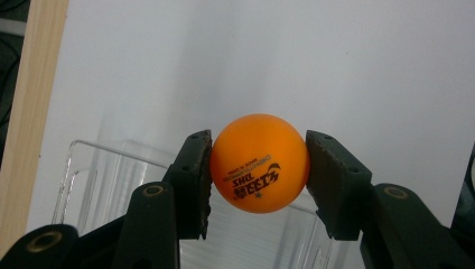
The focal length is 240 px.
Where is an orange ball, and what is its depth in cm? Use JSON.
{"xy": [259, 161], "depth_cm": 7.3}
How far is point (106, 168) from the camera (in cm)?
32.5
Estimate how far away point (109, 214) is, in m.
0.325
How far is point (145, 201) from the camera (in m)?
0.063
